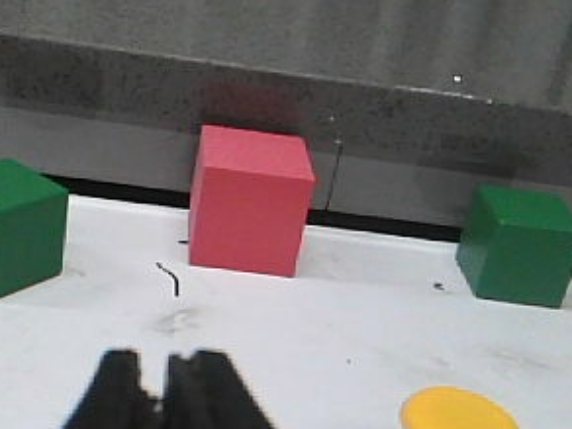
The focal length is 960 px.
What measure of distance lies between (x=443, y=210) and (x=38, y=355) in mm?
282

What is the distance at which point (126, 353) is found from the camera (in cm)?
12.0

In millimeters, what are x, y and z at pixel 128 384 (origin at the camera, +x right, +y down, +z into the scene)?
(-18, 20, 111)

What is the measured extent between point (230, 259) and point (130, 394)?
1.366 ft

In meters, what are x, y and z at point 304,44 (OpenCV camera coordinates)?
(0.011, -0.108, 0.611)

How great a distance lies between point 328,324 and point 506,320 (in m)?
0.104

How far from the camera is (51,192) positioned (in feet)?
1.513

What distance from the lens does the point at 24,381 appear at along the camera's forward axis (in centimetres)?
40.6

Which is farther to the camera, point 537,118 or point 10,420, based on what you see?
point 537,118

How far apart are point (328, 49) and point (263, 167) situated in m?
0.133

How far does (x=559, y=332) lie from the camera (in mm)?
537

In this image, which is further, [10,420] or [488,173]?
[488,173]

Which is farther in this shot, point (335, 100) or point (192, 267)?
point (335, 100)

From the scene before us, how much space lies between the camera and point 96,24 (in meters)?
0.573

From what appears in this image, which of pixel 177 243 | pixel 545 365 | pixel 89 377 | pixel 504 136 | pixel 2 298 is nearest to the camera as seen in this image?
pixel 89 377

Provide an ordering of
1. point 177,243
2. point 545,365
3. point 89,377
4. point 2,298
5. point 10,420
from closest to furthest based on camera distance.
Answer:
point 10,420
point 89,377
point 2,298
point 545,365
point 177,243

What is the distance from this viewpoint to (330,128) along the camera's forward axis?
571mm

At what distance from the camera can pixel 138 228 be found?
21.64 inches

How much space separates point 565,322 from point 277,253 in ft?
0.529

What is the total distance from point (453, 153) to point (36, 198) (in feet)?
0.839

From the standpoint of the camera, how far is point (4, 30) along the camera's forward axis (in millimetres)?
532

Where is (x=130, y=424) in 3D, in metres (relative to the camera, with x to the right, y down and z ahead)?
(-0.017, 0.022, 0.102)

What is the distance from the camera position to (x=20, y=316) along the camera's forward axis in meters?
0.449
